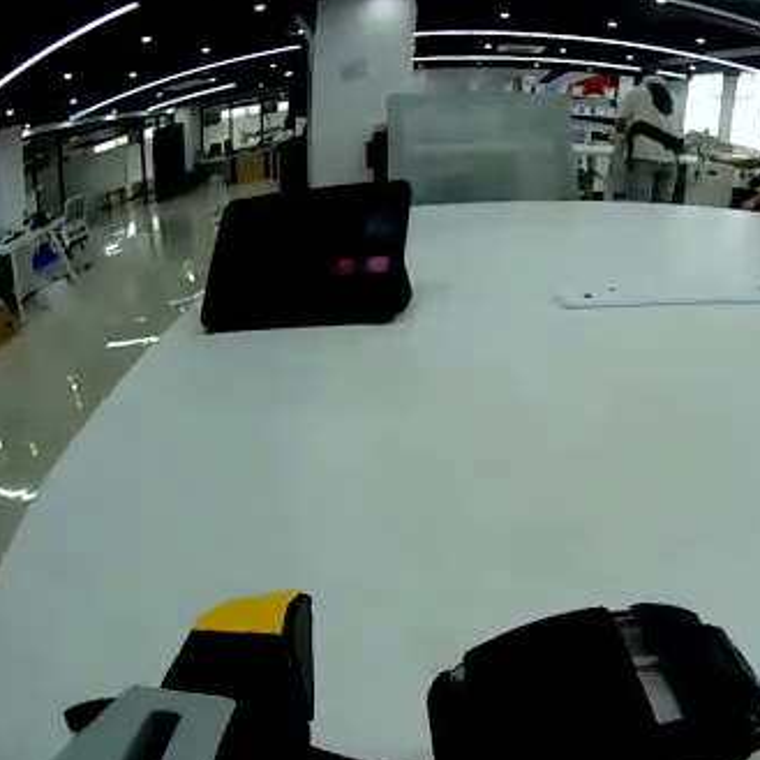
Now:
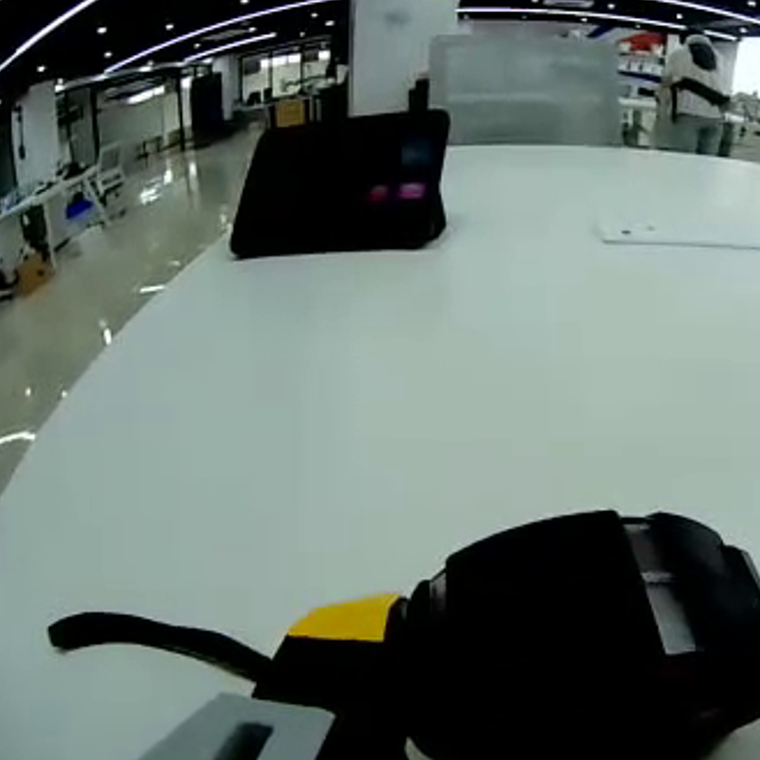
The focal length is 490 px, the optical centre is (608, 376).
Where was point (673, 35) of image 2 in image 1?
[625, 77]
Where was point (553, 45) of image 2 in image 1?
[507, 96]
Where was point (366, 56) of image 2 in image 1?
[324, 108]
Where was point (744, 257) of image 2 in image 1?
[704, 312]
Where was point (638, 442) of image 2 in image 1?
[612, 513]
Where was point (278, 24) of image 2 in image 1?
[238, 74]
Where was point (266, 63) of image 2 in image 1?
[227, 114]
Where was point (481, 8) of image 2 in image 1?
[436, 56]
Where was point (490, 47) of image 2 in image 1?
[446, 100]
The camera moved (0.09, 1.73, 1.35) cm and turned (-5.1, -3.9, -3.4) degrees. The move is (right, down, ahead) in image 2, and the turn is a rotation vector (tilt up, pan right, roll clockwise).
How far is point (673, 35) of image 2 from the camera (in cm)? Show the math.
In image 1: (625, 77)
Lens distortion: too large to triangulate
Depth by eye ≈ 560.5 cm
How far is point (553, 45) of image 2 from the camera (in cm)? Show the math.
In image 1: (507, 96)
Lens distortion: too large to triangulate
Depth by eye ≈ 97.2 cm
